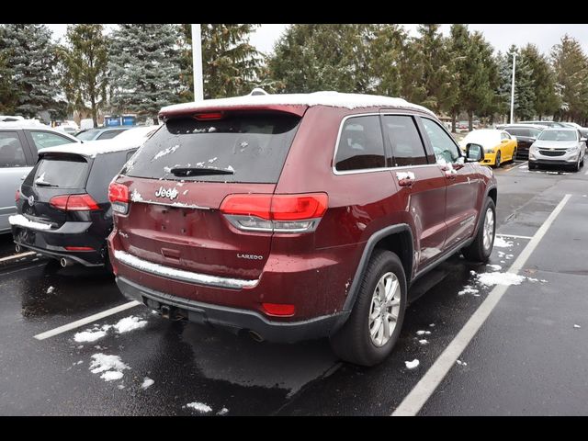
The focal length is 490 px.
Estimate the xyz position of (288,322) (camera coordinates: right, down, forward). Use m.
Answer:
(-0.03, 0.60, 2.87)

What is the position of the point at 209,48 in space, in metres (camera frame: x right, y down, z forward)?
(-4.78, -9.69, 27.72)

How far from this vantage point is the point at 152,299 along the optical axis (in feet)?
10.8

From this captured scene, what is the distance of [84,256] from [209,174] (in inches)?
103

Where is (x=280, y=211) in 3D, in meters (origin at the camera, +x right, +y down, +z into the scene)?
(-0.07, -0.05, 2.75)

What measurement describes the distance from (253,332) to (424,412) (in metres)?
1.14

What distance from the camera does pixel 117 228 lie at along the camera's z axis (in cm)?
366

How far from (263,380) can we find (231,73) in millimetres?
26791

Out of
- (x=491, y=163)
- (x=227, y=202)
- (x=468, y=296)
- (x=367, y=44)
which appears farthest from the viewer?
(x=367, y=44)

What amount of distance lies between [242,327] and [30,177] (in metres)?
3.92

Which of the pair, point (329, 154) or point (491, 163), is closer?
point (329, 154)

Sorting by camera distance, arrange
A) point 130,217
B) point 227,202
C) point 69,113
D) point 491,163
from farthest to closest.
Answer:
1. point 69,113
2. point 491,163
3. point 130,217
4. point 227,202

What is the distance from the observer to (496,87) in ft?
156

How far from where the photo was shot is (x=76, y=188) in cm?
507

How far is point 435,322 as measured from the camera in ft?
14.1

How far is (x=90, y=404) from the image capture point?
3090 mm

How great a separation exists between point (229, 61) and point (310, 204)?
2653 centimetres

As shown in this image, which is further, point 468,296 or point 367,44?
point 367,44

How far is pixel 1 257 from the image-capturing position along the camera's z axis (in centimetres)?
646

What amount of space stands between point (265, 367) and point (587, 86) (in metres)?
76.0

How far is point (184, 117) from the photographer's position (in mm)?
3496

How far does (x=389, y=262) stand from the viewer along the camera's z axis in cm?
344

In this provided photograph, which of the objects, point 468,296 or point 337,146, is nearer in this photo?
point 337,146
